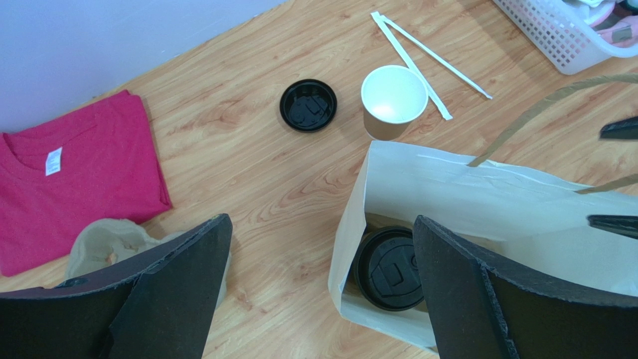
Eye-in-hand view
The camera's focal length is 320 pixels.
<question>The gripper tips — how far from the bag at pixel (x=506, y=205)?</question>
<answer>The bag at pixel (x=506, y=205) is located 218mm from the end effector's fingertips.</answer>
